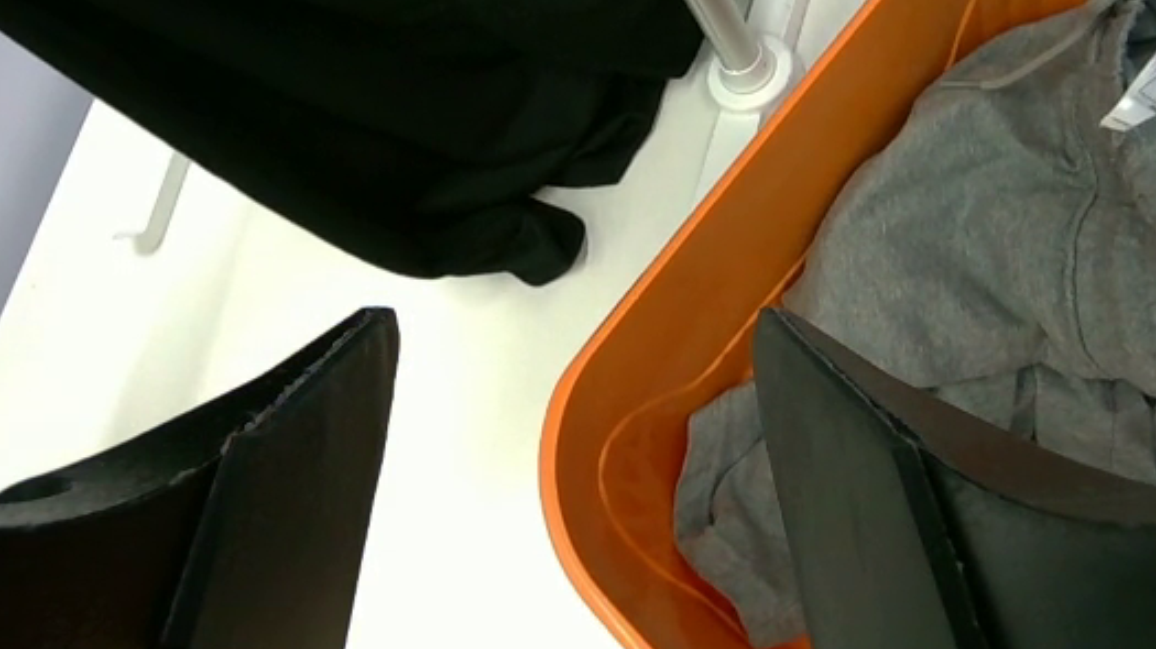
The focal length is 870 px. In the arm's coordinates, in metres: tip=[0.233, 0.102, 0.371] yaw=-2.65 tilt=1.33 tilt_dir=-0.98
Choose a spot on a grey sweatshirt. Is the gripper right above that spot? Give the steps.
Grey sweatshirt: pixel (1011, 225)
Spot straight below the gripper: (858, 515)
Error right in the picture: about 0.094 m
Error up in the picture: about 0.108 m
Picture right, in the arm's axes = (cos(yaw), sin(yaw)) = (cos(-2.65), sin(-2.65)) = (-0.882, -0.472)
Picture up, in the arm's axes = (-sin(yaw), cos(yaw)) = (0.472, -0.882)
Move = error right * picture right + error up * picture up = 0.094 * (-0.882, -0.472) + 0.108 * (0.472, -0.882) = (-0.032, -0.140) m
Goal = tip + move = (0.233, 0.102) + (-0.032, -0.140) = (0.201, -0.038) m
Distance to move = sqrt((-0.032)^2 + (-0.140)^2) = 0.144 m
Lined up (within 0.02 m)? 0.144 >= 0.02, so no
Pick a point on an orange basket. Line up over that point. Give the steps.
Orange basket: pixel (617, 423)
Spot straight below the gripper: (858, 515)
Error right in the picture: about -0.085 m
Error up in the picture: about 0.034 m
Picture right, in the arm's axes = (cos(yaw), sin(yaw)) = (cos(-2.65), sin(-2.65)) = (-0.882, -0.472)
Picture up, in the arm's axes = (-sin(yaw), cos(yaw)) = (0.472, -0.882)
Move = error right * picture right + error up * picture up = -0.085 * (-0.882, -0.472) + 0.034 * (0.472, -0.882) = (0.091, 0.010) m
Goal = tip + move = (0.233, 0.102) + (0.091, 0.010) = (0.324, 0.112) m
Distance to move = sqrt(0.091^2 + 0.010^2) = 0.092 m
Lined up before the move (within 0.02 m)? 0.092 >= 0.02, so no
